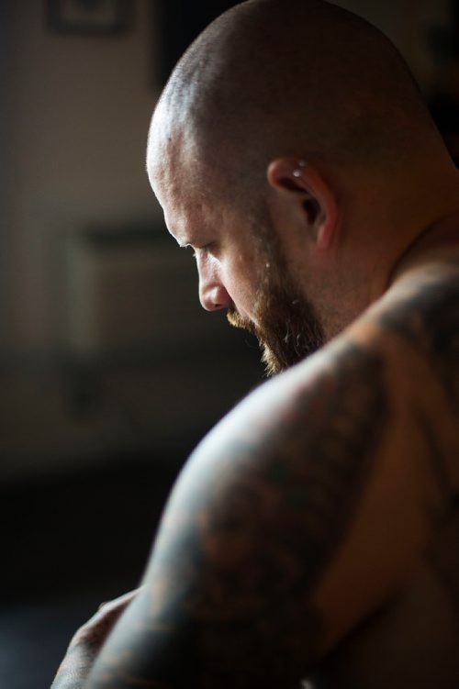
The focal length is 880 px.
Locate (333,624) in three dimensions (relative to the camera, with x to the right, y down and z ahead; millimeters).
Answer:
(67, 180, 569)

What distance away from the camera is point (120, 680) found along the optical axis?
22.6 inches

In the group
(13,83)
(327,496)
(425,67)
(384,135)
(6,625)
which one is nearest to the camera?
(327,496)

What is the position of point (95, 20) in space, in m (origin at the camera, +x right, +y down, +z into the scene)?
(-0.45, -1.09, 2.98)

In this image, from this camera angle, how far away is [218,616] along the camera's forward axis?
557 mm

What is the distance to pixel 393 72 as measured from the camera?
0.88 meters

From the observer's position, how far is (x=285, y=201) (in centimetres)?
82

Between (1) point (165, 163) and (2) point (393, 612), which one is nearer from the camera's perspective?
(2) point (393, 612)

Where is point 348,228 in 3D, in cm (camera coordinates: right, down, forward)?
(11, -10, 80)

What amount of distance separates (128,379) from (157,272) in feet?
1.43

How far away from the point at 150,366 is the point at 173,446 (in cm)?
31

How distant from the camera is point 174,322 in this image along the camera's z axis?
317 cm

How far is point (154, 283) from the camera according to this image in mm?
3098

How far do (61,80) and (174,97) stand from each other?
2.22m

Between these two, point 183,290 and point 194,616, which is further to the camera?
point 183,290

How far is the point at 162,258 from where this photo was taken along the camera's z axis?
3109 mm

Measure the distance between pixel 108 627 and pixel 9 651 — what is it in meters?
1.08

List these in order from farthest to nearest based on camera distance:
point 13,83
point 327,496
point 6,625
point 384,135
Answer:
point 13,83
point 6,625
point 384,135
point 327,496

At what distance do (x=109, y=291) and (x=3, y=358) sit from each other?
0.44 m

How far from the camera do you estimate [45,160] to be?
3.01 meters

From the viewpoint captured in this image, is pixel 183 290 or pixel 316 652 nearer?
pixel 316 652

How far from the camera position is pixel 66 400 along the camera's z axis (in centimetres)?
316

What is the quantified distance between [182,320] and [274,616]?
264cm
